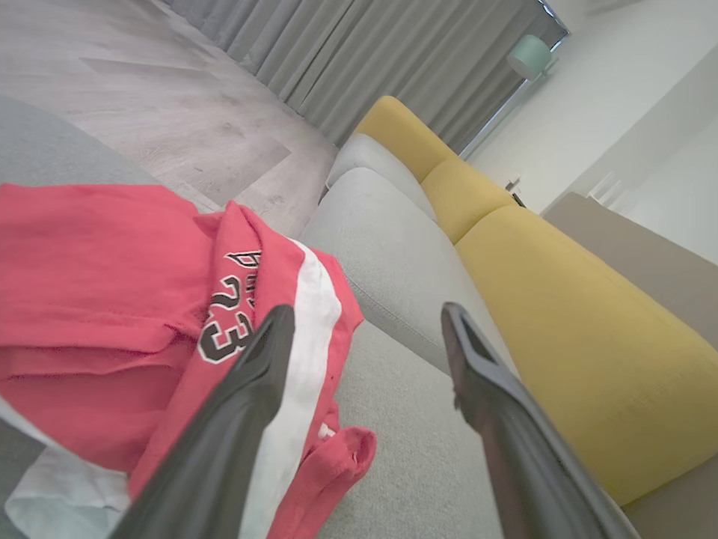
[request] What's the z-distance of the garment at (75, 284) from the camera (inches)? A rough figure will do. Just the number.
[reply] 5
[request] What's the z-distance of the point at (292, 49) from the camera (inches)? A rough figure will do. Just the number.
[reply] 125
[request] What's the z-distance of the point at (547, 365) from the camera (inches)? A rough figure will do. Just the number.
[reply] 34
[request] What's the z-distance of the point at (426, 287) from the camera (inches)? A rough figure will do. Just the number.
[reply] 30
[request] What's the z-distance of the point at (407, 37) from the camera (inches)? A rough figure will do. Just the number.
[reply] 124
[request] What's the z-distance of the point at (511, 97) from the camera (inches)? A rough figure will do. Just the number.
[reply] 131
